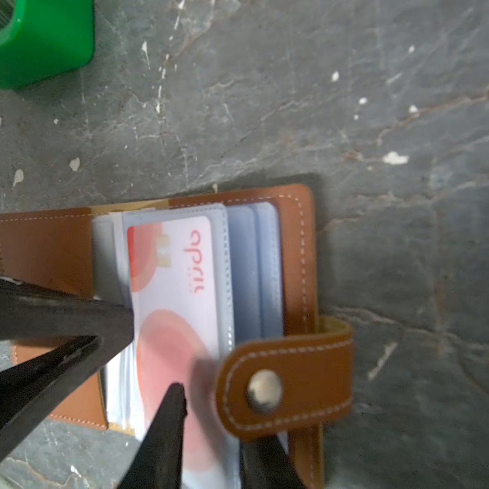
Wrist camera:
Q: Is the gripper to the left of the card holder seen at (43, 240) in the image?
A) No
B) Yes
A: A) No
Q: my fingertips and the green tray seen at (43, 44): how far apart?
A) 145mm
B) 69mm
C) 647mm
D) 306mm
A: A) 145mm
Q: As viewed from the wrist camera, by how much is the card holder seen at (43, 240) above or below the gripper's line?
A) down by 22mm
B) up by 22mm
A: B) up by 22mm
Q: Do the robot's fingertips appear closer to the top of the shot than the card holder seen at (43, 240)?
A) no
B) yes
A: A) no
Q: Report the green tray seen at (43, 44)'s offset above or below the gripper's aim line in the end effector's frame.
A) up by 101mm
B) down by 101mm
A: A) up by 101mm
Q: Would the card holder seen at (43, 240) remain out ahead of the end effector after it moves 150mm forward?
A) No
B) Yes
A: A) No
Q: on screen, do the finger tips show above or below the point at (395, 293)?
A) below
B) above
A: A) below
